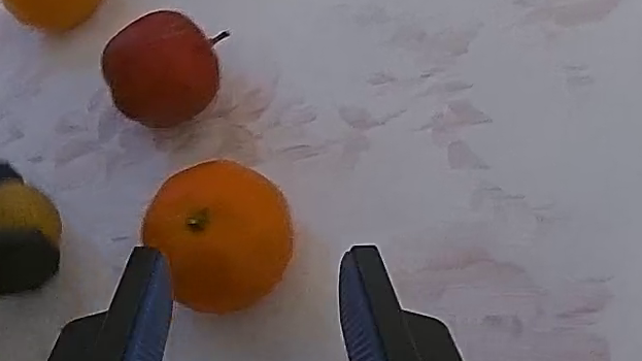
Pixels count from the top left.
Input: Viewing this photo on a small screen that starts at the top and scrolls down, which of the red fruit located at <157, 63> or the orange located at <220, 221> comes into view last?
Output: The orange.
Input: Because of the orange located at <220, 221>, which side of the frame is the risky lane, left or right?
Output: Left.
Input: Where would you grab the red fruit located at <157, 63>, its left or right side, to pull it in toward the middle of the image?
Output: Right.
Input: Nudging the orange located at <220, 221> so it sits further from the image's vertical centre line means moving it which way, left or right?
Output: Left.
